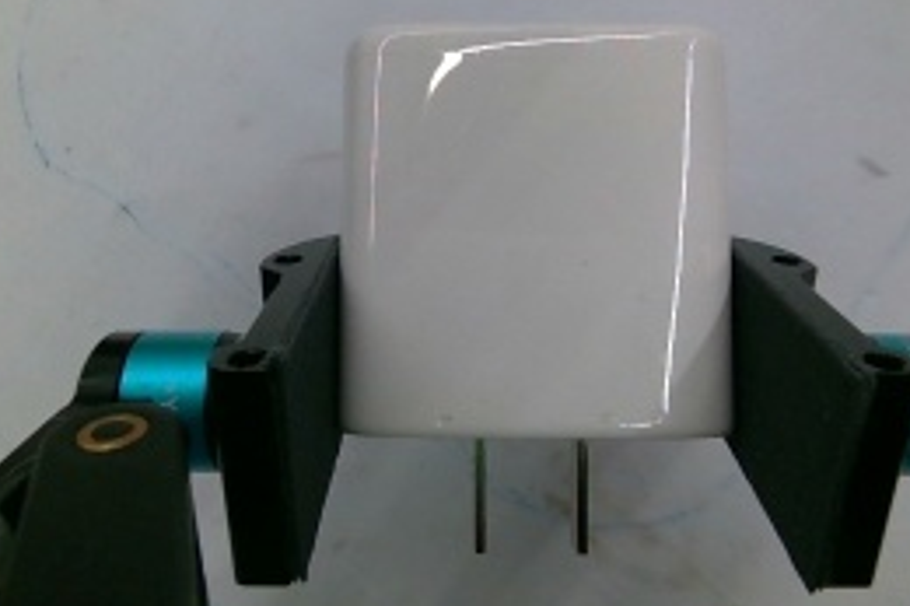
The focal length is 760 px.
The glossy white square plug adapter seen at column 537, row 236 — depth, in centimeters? 9.3
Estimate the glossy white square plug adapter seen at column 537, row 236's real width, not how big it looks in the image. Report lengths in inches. 1.9
